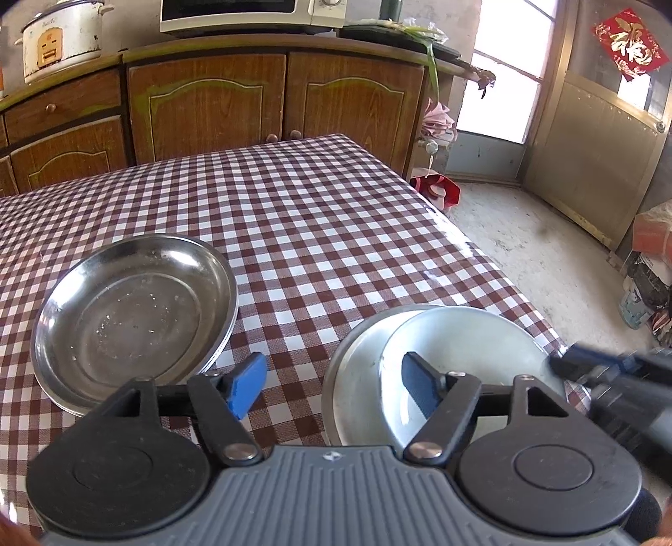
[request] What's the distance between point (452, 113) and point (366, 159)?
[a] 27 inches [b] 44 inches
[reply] b
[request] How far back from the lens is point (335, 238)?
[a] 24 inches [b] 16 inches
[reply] b
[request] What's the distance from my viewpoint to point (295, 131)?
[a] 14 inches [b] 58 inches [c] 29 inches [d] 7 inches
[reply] c
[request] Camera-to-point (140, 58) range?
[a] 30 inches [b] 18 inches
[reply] b
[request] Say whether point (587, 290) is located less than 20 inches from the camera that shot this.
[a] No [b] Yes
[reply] a
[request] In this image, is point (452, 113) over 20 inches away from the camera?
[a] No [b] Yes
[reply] b
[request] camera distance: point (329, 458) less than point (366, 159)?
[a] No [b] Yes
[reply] b
